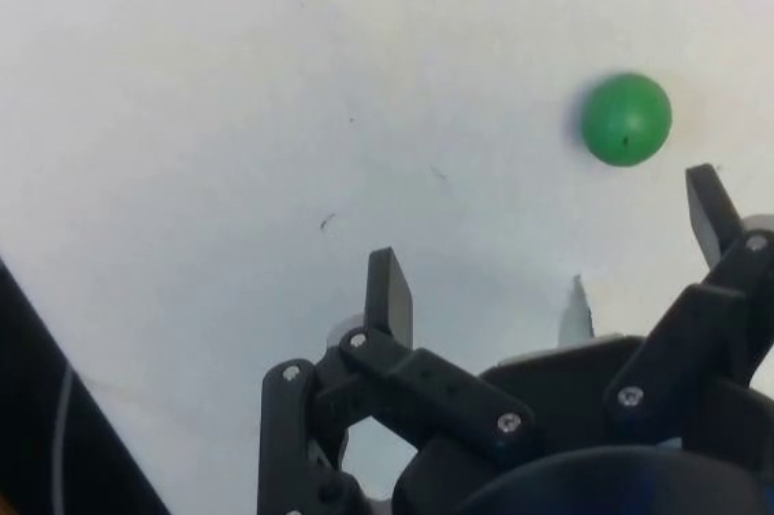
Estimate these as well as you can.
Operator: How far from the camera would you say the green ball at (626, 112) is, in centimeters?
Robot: The depth is 39.4 cm.
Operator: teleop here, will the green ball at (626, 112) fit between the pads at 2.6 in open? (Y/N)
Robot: Y
